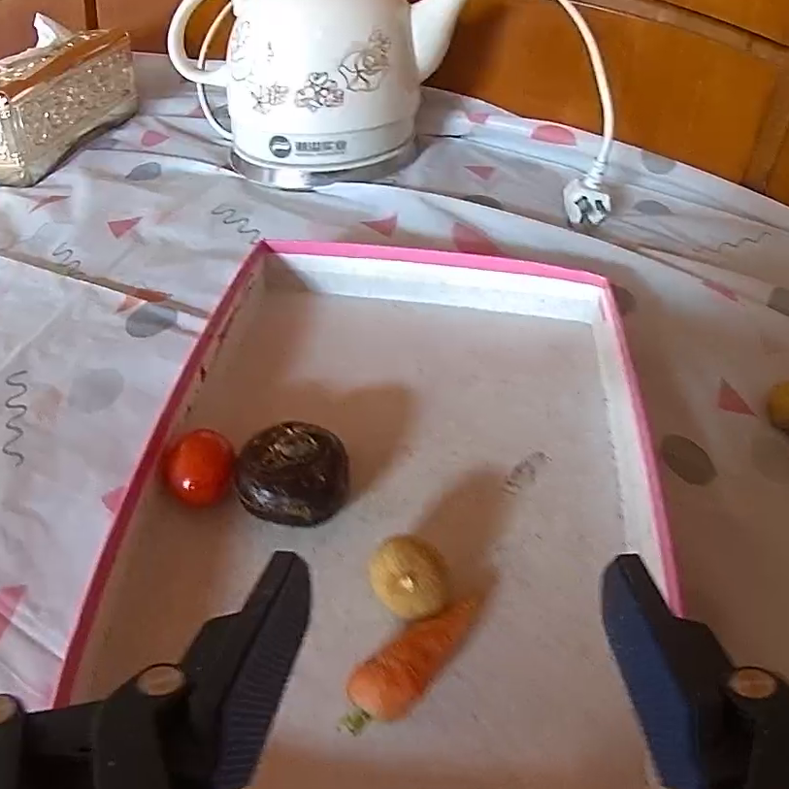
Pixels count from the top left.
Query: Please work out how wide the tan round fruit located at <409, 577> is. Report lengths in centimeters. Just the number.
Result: 2.4
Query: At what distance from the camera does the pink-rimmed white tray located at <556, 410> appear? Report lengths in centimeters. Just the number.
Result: 27.1
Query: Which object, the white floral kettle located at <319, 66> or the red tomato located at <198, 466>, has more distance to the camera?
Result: white floral kettle
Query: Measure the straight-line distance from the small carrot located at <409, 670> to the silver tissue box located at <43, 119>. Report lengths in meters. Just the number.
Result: 0.519
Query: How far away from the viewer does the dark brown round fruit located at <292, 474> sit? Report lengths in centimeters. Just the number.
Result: 20.3
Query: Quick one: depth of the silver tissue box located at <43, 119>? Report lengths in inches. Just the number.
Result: 15.0
